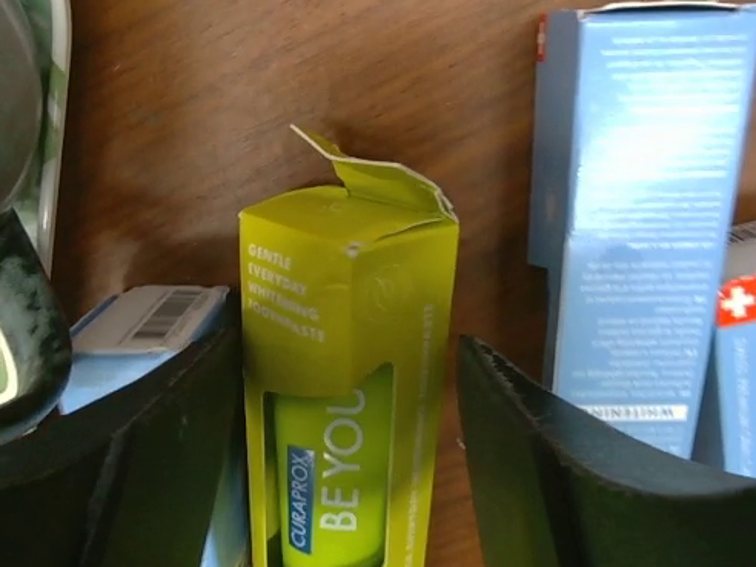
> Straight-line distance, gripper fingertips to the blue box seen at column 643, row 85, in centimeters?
roughly 8.8 centimetres
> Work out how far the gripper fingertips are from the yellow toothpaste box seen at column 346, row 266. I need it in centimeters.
roughly 3.5 centimetres
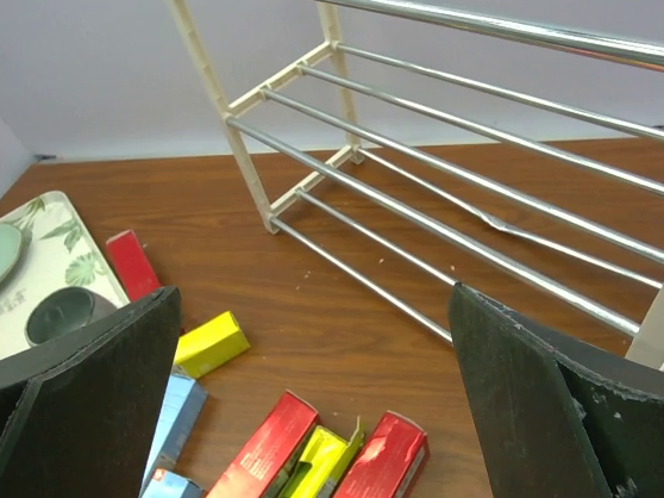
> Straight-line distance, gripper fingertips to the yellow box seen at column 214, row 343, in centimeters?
roughly 38.6 centimetres
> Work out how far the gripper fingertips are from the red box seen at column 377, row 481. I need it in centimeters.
roughly 28.7 centimetres
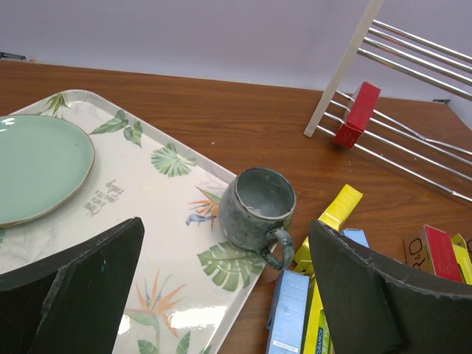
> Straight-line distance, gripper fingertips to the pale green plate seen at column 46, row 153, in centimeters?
roughly 38.3 centimetres
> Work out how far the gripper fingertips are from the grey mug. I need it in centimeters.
roughly 27.0 centimetres
